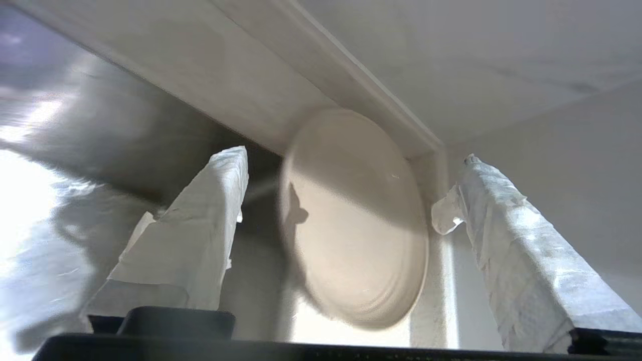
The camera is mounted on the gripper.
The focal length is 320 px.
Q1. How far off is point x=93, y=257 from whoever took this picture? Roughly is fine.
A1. approximately 31 cm

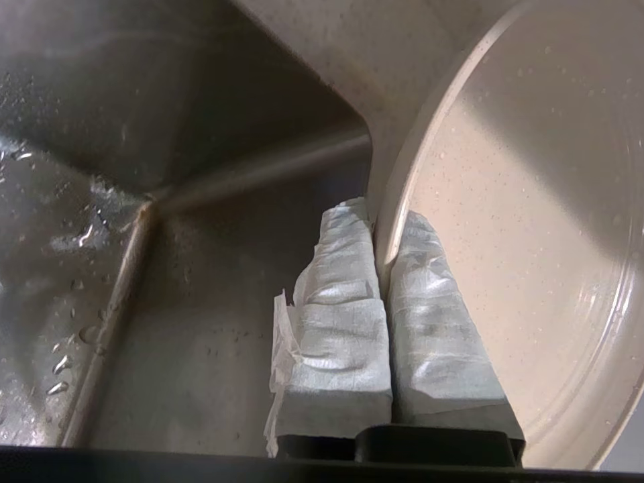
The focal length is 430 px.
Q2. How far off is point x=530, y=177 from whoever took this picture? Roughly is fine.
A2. approximately 17 cm

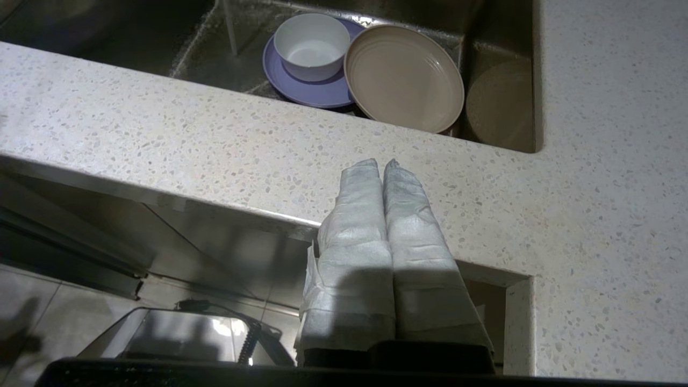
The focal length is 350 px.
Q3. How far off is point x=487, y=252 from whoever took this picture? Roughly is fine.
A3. approximately 23 cm

